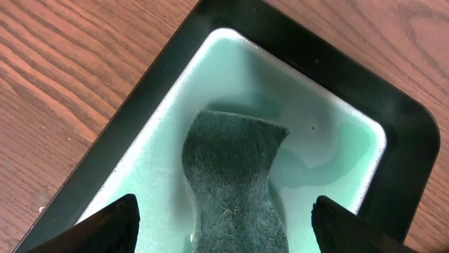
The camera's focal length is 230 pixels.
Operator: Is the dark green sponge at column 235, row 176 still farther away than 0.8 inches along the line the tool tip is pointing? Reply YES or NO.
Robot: YES
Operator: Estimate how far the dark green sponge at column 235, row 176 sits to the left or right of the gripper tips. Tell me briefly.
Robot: It's 0.2 inches to the right.
